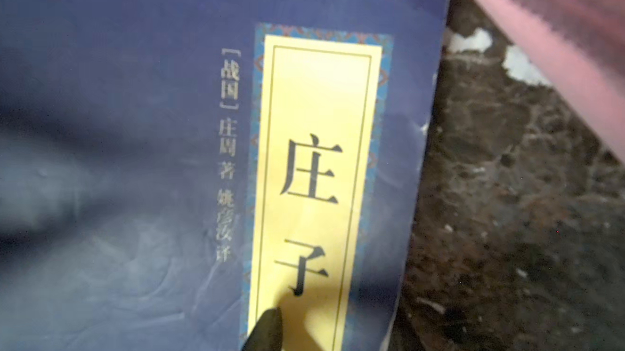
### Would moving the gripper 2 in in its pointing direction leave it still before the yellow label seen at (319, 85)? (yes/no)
No.

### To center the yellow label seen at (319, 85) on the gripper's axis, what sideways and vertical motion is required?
Left 0.1 in; up 2.5 in.

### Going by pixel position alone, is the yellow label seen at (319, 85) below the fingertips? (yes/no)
No.

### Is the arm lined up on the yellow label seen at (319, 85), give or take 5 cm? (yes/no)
No.

